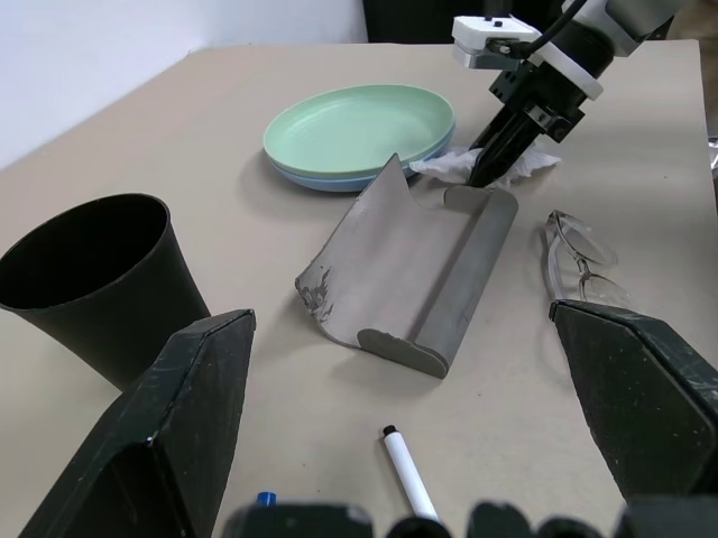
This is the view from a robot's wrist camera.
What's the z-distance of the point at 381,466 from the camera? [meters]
around 0.223 meters
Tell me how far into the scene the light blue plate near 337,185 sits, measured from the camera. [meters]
around 0.384 meters
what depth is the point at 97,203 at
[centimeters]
around 22.9 centimeters
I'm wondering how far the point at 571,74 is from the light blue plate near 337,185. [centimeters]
around 19.4 centimeters
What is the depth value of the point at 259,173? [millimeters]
around 434 millimeters
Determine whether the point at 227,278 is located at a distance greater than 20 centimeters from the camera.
yep
